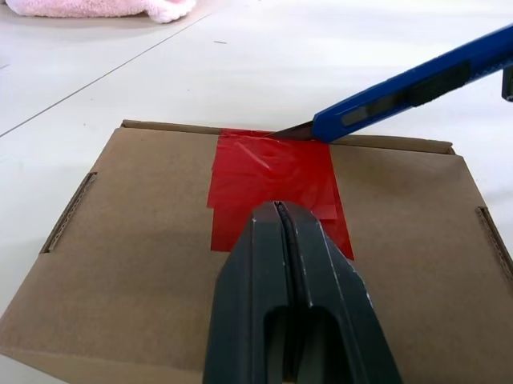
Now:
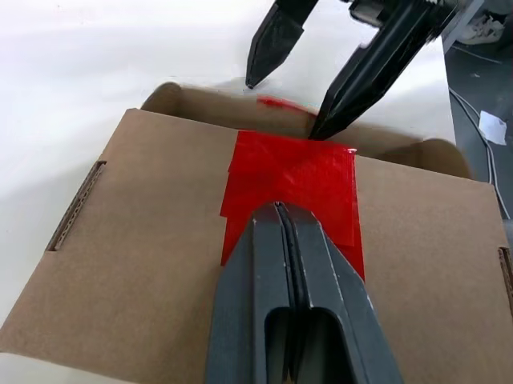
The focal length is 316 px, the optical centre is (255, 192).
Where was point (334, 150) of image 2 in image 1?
moved
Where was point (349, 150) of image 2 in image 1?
moved
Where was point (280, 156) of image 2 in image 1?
moved
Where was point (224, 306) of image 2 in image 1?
on the gripper
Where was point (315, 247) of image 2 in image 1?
on the gripper
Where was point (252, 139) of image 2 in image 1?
moved
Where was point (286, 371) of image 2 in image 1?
on the gripper
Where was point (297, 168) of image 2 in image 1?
moved
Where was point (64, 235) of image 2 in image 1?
on the gripper
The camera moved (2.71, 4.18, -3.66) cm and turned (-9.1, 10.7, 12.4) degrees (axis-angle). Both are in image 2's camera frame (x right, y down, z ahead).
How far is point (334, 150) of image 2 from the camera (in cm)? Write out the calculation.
Same point in image 1: it moved, so can't triangulate
Depth: about 12.6 cm
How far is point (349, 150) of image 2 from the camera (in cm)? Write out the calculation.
Same point in image 1: it moved, so can't triangulate
Depth: about 12.8 cm
